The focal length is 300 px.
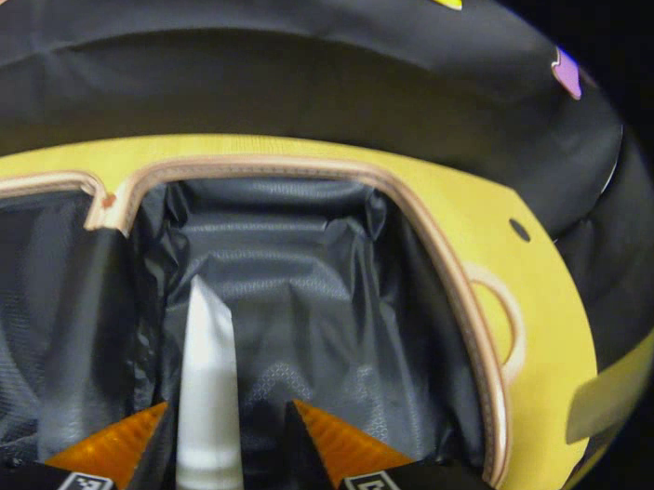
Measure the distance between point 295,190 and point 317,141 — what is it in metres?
0.206

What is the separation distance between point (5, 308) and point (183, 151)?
275 millimetres

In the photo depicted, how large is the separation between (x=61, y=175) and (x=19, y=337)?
13.5 cm

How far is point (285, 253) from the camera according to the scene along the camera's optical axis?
0.755 ft

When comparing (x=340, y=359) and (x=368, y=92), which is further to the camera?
(x=368, y=92)

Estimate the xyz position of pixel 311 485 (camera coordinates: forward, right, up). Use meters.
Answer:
(0.068, 0.003, -0.090)

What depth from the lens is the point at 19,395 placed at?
0.068 meters

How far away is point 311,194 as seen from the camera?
241mm

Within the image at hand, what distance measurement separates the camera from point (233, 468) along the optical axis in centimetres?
8.2

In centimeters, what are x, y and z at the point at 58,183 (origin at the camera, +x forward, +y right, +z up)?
(14.2, -18.3, 6.1)

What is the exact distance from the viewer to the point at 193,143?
0.320 meters

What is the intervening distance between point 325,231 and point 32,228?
0.774 feet

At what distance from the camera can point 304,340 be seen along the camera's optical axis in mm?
192

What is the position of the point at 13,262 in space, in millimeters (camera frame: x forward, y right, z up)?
(106, -193, -4)

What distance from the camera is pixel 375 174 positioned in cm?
25.0

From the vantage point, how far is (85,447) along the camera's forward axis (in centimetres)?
4.9

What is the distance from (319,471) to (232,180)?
211 millimetres

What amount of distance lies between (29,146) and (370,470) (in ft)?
1.660

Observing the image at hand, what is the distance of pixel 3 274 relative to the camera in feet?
0.324

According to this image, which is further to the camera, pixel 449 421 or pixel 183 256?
pixel 183 256

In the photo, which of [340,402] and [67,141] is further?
[67,141]
